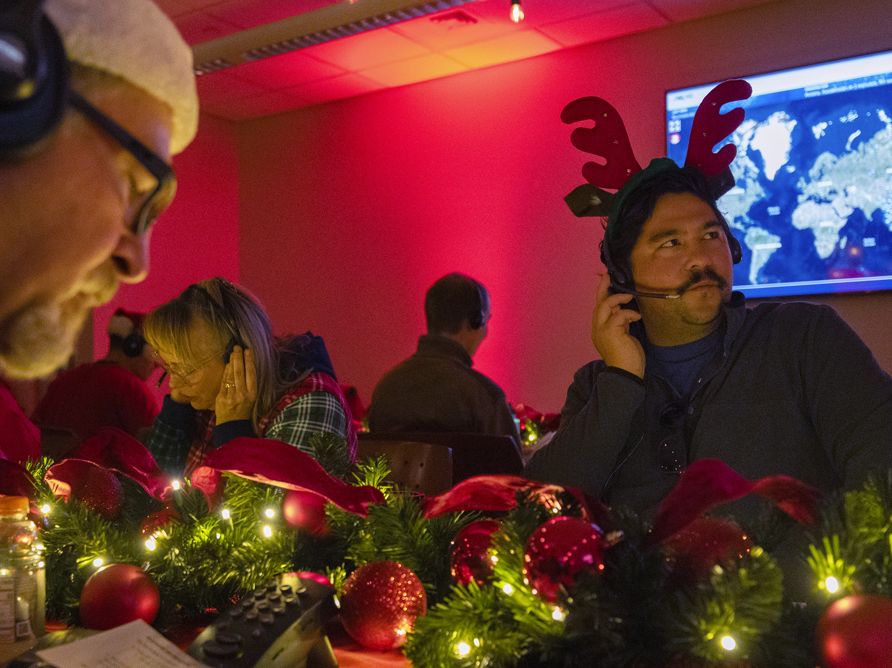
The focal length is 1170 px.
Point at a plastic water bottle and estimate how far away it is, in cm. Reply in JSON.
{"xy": [9, 582], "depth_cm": 120.8}
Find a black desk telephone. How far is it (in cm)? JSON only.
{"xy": [273, 634], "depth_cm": 108.5}
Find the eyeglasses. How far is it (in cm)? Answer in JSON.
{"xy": [141, 156], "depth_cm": 83.2}
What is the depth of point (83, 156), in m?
0.810
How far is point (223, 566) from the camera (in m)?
1.310
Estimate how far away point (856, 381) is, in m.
1.781
